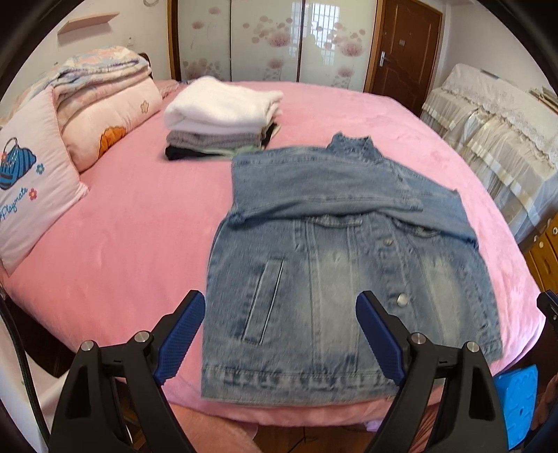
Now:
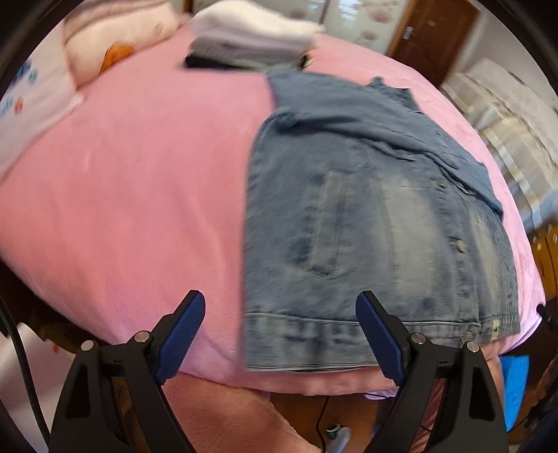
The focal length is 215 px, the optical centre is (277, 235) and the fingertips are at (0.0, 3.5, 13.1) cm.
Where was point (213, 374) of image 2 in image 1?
[192, 403]
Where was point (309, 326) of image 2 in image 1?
[242, 375]
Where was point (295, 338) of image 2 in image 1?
[231, 382]
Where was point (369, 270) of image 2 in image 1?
[290, 339]
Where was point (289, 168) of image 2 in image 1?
[237, 264]
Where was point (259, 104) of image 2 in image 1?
[221, 199]
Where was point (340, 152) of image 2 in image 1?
[282, 238]
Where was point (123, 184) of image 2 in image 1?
[128, 281]
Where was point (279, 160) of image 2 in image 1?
[228, 259]
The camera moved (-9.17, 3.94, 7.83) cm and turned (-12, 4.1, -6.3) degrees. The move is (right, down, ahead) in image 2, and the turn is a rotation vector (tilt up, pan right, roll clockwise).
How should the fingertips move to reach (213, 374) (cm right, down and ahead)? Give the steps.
Match in image 1: (192, 403)
Lens distortion: too large to triangulate
Depth by eye ≈ 14.4 cm
Right of the camera ≈ -5.2 cm
Down from the camera ≈ 11.4 cm
Offset = (right, down, depth) - fingertips = (-5.2, 11.4, 14.4) - (0.0, 3.5, 13.1) = (-5.2, 7.9, 1.3) cm
Between the fingers? no
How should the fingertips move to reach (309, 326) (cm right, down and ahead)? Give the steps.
Match in image 1: (242, 375)
Lens distortion: too large to triangulate
Depth by eye ≈ 14.9 cm
Right of the camera ≈ 2.4 cm
Down from the camera ≈ 6.7 cm
Offset = (right, down, depth) - fingertips = (2.4, 6.7, 14.9) - (0.0, 3.5, 13.1) = (2.4, 3.2, 1.8) cm
Between the fingers? no
